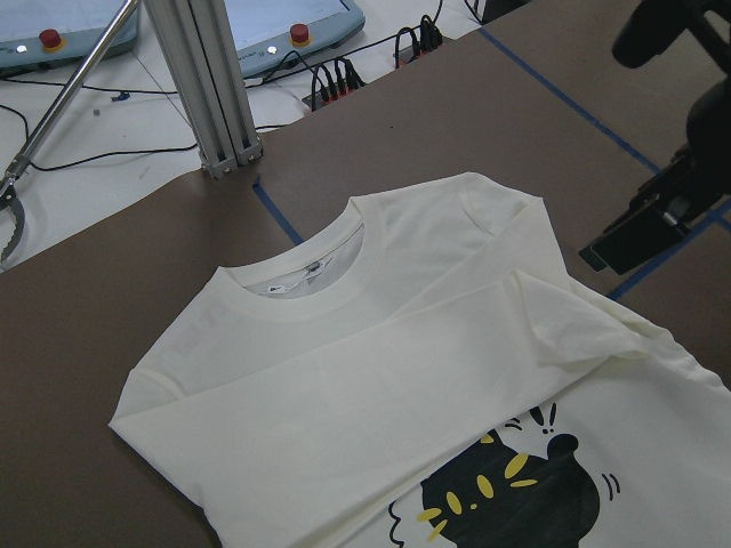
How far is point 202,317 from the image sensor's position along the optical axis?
0.531m

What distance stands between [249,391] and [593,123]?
20.54 inches

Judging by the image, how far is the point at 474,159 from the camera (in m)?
0.635

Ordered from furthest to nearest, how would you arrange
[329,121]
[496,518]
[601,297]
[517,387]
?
1. [329,121]
2. [601,297]
3. [517,387]
4. [496,518]

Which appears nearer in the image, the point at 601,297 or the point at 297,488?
the point at 297,488

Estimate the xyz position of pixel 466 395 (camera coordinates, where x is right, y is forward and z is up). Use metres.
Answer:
(0.093, 0.491, -0.110)

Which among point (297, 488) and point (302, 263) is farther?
point (302, 263)

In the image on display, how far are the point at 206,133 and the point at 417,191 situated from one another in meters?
0.238

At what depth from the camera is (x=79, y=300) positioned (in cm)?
54.0

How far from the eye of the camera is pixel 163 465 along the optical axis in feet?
1.510

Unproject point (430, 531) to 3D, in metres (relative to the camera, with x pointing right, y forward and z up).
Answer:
(0.053, 0.437, -0.210)

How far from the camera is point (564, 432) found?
475 mm

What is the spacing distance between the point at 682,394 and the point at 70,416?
563 mm

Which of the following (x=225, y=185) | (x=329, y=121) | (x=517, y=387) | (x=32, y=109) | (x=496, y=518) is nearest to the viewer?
(x=496, y=518)

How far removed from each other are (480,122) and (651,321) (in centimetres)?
30.7

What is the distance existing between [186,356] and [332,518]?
0.204 meters

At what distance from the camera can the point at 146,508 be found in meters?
0.445

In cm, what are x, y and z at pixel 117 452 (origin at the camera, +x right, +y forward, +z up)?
(-22.0, 46.8, -15.5)

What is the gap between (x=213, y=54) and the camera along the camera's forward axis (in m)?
0.490

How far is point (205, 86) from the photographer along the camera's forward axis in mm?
511

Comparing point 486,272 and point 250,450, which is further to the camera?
point 486,272

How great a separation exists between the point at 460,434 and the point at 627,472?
145 millimetres

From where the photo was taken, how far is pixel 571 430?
0.475 meters
